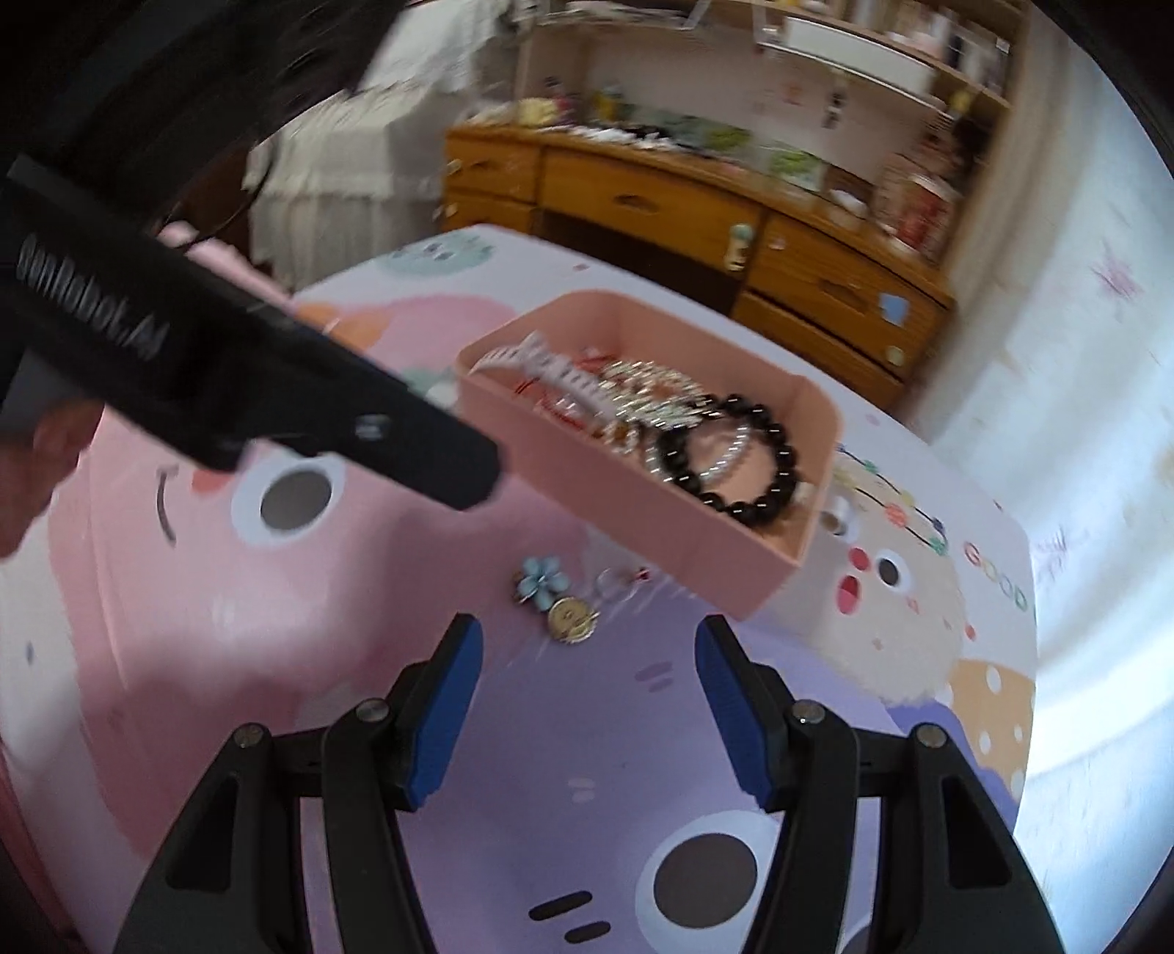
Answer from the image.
(1) Tell me the x, y and z of the round gold pendant as seen from the camera, in millimetres, with x right, y up, z backward.
Solution: -8, -44, -169
